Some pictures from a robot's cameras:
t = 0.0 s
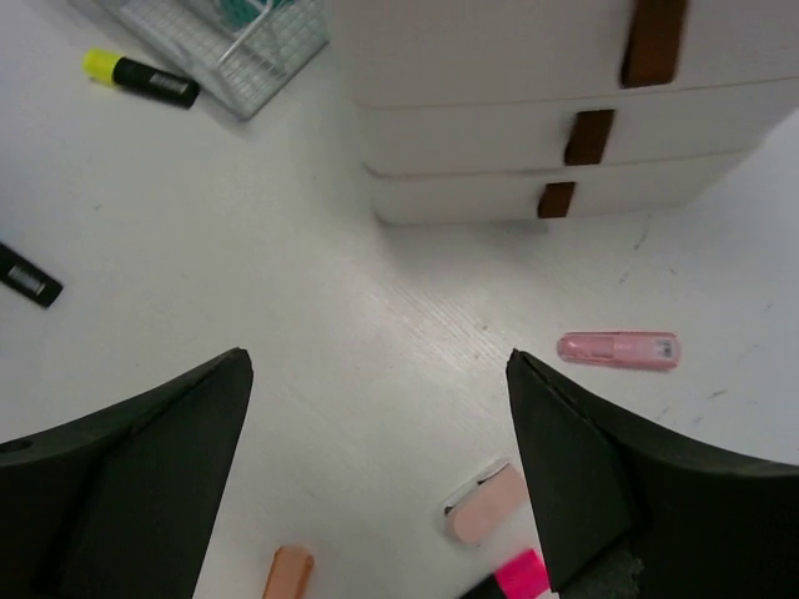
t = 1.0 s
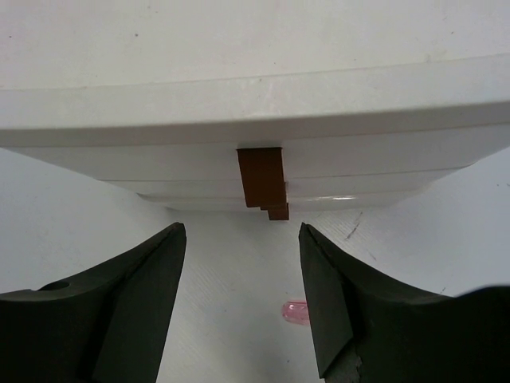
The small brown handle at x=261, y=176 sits 1.1 inches from the gripper's fingertips.
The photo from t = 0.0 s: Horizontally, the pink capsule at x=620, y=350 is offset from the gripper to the right.
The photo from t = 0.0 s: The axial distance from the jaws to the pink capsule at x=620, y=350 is 4.7 inches.
